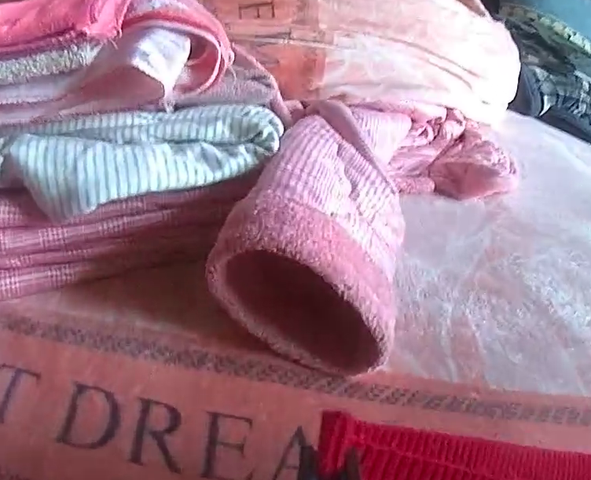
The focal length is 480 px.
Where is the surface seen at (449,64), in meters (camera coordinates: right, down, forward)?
(0.213, -0.264, 0.646)

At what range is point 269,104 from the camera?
1.180 ft

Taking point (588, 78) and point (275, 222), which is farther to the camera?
point (588, 78)

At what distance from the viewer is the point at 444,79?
643 millimetres

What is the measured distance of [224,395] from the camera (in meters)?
0.262

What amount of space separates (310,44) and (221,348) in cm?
40.5

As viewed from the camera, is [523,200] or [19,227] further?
[523,200]

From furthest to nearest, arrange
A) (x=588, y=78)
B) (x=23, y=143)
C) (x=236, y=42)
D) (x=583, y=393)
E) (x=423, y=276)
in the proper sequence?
(x=588, y=78), (x=236, y=42), (x=423, y=276), (x=583, y=393), (x=23, y=143)

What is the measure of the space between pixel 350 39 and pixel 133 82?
38.0cm

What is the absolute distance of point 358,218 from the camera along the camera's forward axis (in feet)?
1.054

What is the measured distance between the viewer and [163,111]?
32.1cm

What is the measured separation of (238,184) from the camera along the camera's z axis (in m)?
0.328

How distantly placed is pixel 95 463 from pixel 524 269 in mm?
396

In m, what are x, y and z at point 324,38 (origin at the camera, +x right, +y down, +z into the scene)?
(0.032, -0.250, 0.559)

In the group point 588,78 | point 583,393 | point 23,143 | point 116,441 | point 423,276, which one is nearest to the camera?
point 116,441

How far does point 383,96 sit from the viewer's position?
22.99 inches

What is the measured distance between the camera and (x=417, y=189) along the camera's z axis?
1.695 feet

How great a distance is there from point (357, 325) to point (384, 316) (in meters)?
0.026

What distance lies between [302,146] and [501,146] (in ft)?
1.770

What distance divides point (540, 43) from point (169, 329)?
3.785ft

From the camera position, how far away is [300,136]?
0.341 meters

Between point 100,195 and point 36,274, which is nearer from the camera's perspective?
point 100,195

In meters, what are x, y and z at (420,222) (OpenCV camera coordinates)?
(0.120, -0.019, 0.463)
